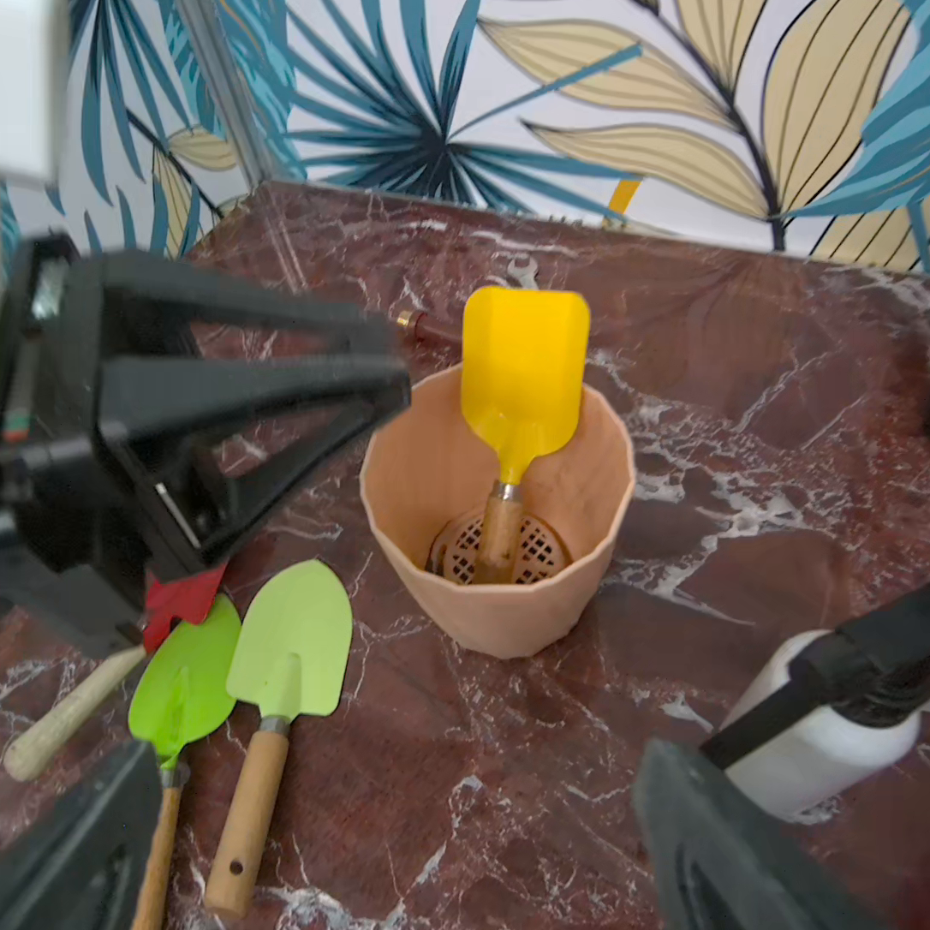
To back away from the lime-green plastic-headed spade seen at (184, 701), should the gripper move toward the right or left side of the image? Right.
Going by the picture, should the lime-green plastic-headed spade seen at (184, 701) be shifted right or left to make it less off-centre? Right.
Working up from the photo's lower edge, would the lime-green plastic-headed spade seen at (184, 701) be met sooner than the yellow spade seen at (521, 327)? Yes.
